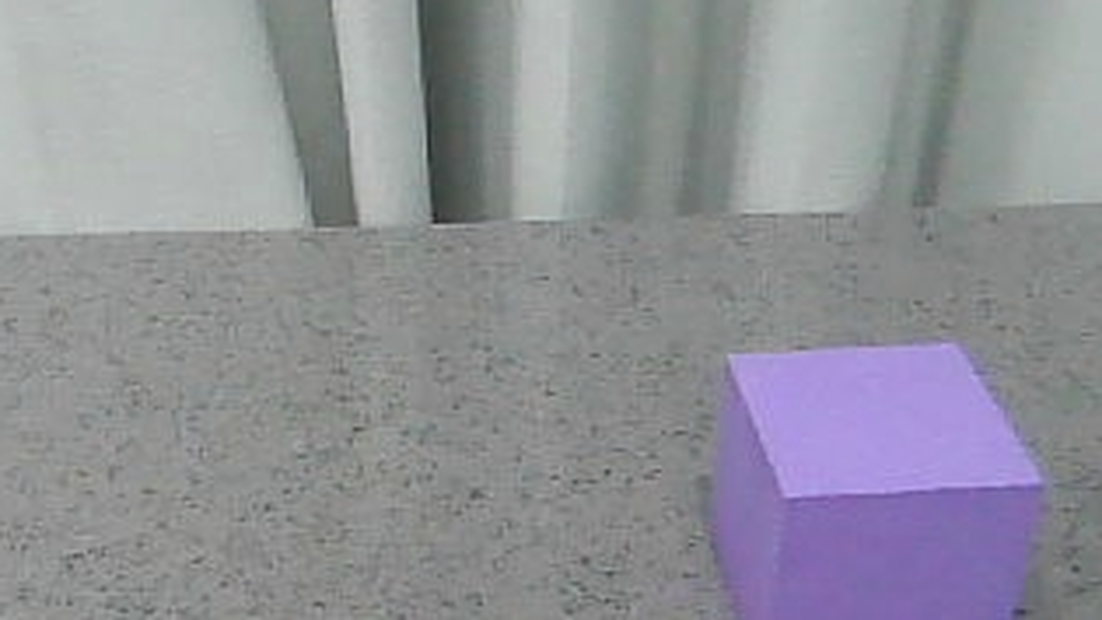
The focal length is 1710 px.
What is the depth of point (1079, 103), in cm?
62.0
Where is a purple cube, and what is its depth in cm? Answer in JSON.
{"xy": [879, 492], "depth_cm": 39.2}
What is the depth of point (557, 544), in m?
0.47
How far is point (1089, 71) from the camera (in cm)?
61.3
